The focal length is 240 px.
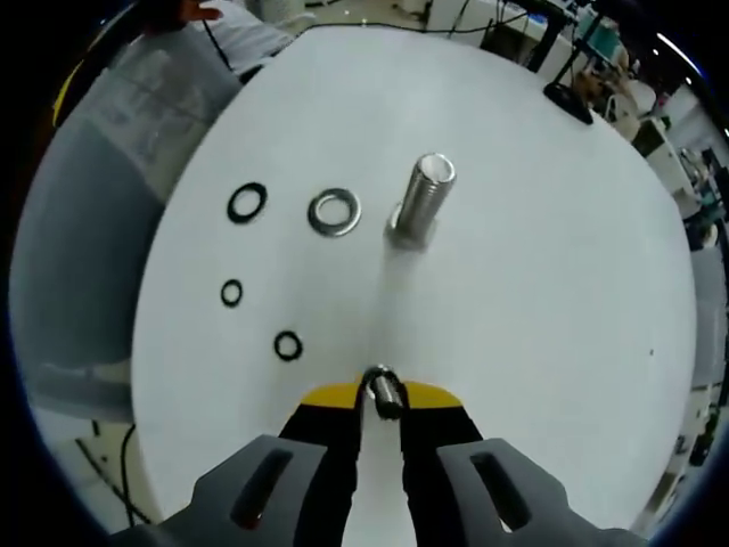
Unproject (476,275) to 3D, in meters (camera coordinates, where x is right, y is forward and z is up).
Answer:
(0.068, 0.148, 0.002)

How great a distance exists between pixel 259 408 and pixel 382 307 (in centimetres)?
10.3

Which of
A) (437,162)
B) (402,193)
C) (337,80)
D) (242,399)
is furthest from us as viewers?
(337,80)

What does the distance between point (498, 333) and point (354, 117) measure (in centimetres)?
20.3

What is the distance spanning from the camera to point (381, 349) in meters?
0.136

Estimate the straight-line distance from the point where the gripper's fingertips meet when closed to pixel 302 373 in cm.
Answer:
4.7

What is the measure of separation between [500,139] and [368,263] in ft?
0.582

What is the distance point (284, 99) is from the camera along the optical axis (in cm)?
18.2

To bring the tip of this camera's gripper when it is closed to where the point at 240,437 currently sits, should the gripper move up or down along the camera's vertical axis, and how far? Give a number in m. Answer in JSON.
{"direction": "down", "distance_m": 0.046}

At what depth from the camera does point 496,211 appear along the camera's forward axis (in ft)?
0.524

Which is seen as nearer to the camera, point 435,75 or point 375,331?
point 375,331

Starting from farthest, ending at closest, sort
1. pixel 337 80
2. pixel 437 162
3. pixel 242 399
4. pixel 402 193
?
pixel 337 80 → pixel 402 193 → pixel 242 399 → pixel 437 162

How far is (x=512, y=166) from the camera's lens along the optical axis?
17.1cm

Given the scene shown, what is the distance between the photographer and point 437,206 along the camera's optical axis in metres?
0.109

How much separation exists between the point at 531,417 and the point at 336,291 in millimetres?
169

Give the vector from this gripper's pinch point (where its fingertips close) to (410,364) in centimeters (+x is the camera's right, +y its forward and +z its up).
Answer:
(1.8, 0.9, 1.1)

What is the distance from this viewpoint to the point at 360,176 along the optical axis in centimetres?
16.1

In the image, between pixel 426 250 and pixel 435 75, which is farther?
pixel 435 75

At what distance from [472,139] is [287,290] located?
0.194m

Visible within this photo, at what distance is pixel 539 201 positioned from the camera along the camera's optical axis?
0.542ft

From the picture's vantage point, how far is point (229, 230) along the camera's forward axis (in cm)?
14.9

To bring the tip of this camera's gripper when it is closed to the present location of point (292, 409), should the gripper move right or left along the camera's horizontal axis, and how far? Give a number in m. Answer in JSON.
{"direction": "left", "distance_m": 0.053}

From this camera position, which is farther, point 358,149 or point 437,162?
point 358,149

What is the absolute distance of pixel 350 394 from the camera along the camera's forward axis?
0.303ft

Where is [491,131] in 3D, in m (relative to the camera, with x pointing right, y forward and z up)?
(0.114, 0.181, 0.140)

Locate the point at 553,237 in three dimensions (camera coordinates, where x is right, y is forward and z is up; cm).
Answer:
(14.9, 15.8, 3.3)

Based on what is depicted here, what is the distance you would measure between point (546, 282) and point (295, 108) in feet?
0.861
